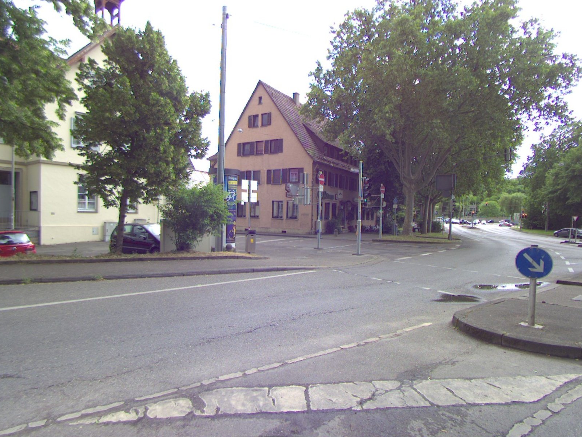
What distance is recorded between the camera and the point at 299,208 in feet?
109

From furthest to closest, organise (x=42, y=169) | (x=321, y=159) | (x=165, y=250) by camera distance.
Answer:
(x=321, y=159)
(x=42, y=169)
(x=165, y=250)

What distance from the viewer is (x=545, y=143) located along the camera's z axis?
76182mm

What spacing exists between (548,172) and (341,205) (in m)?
47.0

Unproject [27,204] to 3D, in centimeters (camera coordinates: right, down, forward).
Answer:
(-1598, -82, 2094)

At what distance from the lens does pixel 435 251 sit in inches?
708

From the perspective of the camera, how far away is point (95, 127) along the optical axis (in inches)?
384

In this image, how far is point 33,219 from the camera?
20.1 m

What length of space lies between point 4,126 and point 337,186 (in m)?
30.0

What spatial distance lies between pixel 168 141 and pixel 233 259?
4.32 m

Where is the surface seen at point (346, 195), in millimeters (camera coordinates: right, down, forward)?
(6050, -2489, 40003)

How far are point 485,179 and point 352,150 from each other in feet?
59.5

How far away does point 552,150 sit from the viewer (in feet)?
244

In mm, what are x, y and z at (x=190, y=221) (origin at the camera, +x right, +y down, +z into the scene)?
(-3423, 86, 11952)

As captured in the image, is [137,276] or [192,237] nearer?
[137,276]

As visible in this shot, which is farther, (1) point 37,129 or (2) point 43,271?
(1) point 37,129

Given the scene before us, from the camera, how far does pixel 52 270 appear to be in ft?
25.9

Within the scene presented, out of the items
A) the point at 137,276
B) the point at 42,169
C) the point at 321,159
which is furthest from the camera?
the point at 321,159

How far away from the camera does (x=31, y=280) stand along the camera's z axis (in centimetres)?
722

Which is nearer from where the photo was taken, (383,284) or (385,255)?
(383,284)

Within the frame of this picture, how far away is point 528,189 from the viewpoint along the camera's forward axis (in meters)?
75.0

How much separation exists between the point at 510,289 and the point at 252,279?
19.6 ft

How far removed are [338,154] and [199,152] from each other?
30154mm
